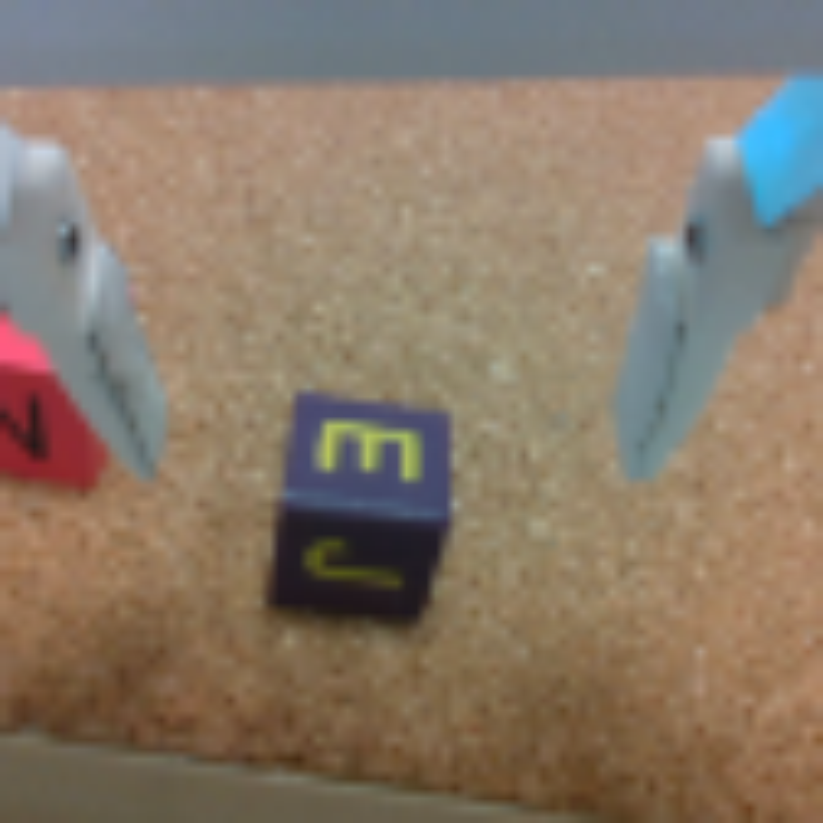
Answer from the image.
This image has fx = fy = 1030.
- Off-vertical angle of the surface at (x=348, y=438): 90 degrees
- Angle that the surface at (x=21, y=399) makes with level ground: 90 degrees
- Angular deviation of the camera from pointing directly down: 47 degrees
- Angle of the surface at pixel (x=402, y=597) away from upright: 2 degrees
